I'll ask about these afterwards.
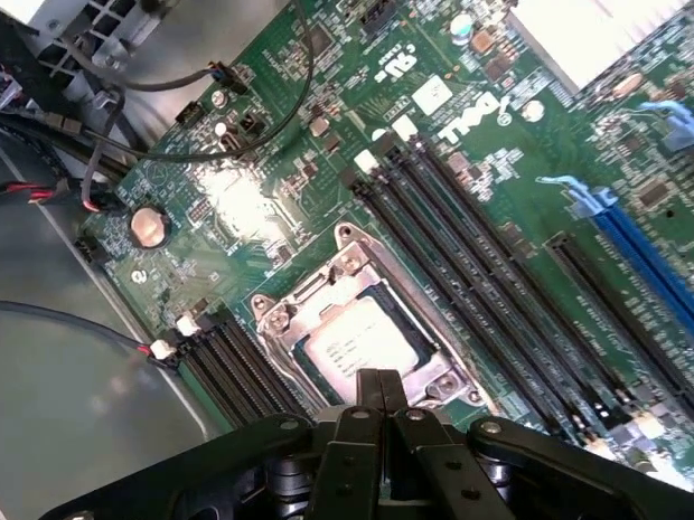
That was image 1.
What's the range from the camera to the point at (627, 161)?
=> The point at (627, 161) sits about 173 millimetres away.
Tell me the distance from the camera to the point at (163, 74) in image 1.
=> That's 232 millimetres.
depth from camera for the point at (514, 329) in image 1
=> Looks like 187 millimetres.
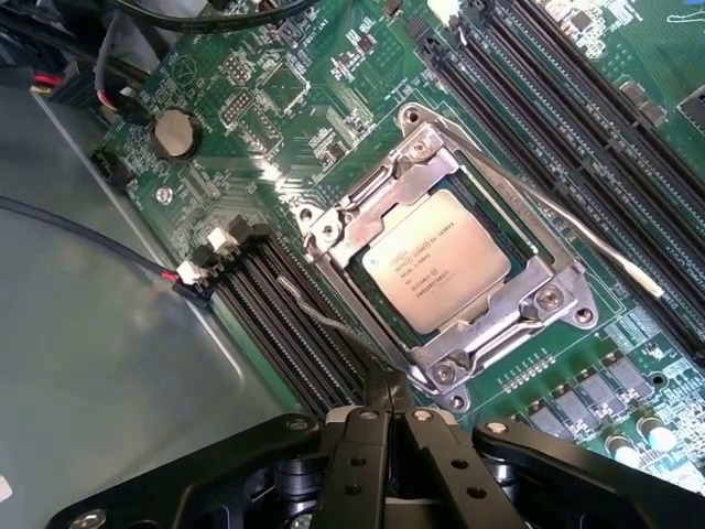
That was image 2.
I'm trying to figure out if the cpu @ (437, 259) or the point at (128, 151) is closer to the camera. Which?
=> The cpu @ (437, 259), I think.
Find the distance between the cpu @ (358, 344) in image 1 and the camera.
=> Roughly 200 millimetres from the viewpoint.
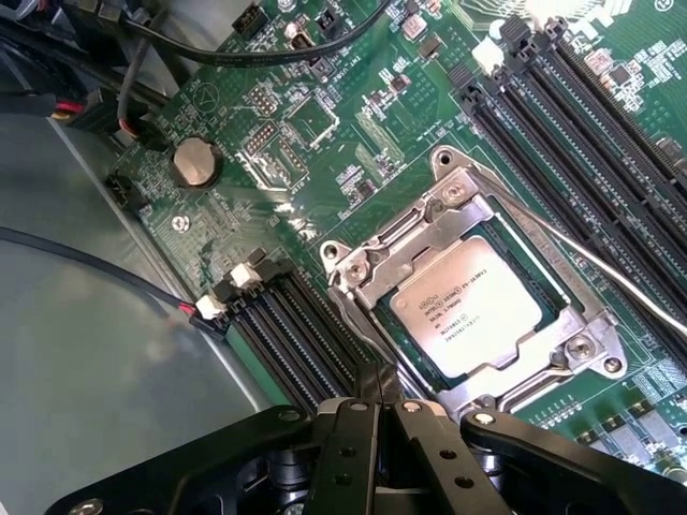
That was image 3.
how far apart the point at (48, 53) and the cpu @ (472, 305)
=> Straight line: 217 millimetres.
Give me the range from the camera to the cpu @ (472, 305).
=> 151 millimetres or so.
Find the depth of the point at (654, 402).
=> About 146 millimetres from the camera.
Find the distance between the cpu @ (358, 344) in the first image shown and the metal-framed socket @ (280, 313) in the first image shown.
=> Looks like 40 millimetres.
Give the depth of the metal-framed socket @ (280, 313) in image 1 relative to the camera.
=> Roughly 209 millimetres.
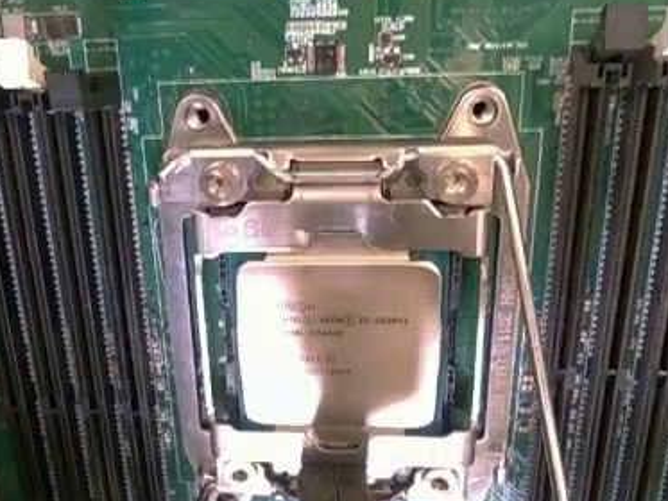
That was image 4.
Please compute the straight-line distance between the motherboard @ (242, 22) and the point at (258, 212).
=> 37 millimetres or so.
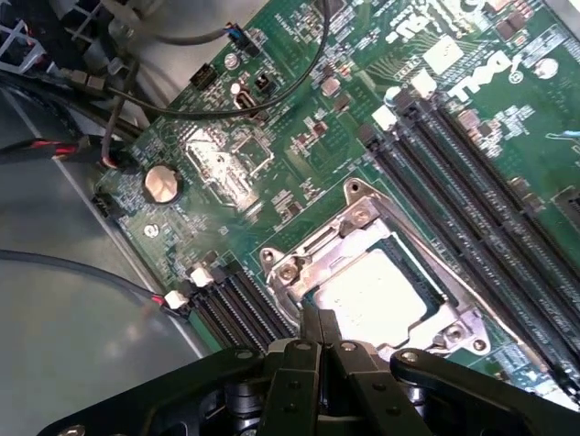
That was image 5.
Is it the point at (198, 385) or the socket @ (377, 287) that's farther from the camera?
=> The socket @ (377, 287), I'd say.
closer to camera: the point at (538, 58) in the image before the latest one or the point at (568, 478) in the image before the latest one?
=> It's the point at (538, 58) in the image before the latest one.
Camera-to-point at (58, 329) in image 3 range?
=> The depth is 128 millimetres.
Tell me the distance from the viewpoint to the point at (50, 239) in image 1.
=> Depth: 224 millimetres.
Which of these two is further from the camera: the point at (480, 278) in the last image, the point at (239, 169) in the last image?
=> The point at (239, 169) in the last image sits farther back.
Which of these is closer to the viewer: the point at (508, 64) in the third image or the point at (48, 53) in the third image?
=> The point at (508, 64) in the third image is closer.
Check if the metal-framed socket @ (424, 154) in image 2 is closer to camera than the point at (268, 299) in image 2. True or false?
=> true
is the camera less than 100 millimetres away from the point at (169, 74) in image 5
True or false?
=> false
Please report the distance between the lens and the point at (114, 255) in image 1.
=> 236 millimetres, roughly.
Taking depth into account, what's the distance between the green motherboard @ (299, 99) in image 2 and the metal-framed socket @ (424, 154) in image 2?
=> 57 millimetres
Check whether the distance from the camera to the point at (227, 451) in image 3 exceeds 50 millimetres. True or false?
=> true
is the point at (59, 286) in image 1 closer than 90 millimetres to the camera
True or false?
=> false
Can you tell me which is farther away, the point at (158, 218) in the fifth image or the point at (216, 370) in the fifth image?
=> The point at (158, 218) in the fifth image, I'd say.
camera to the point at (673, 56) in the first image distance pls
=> Estimated at 166 millimetres.
